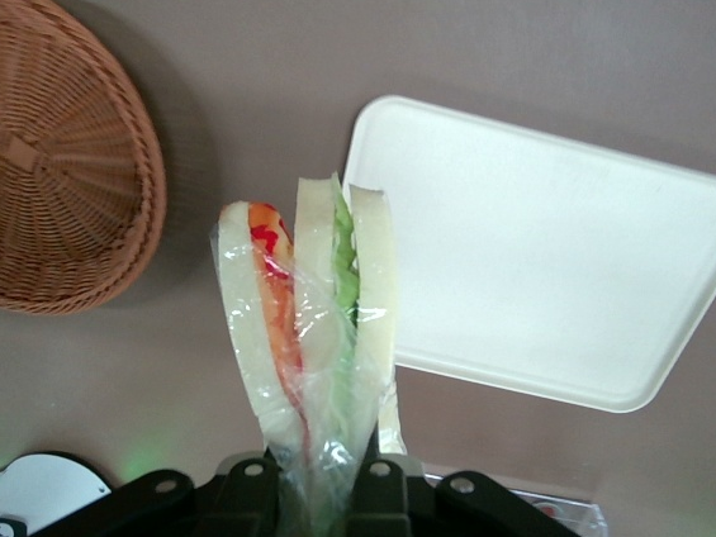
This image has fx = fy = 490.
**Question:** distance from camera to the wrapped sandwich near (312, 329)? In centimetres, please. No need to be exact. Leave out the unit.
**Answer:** 14

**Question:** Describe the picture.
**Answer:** A black gripper holds a sandwich in clear wrap above a grey surface with a wicker basket and a white tray on it.

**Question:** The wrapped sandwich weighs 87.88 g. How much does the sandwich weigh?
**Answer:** 87.88 g

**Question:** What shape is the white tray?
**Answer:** Rectangular with rounded corners

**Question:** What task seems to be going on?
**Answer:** A gripper is holding a wrapped sandwich, probably to move it somewhere.

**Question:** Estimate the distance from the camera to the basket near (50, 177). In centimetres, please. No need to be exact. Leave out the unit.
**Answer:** 46

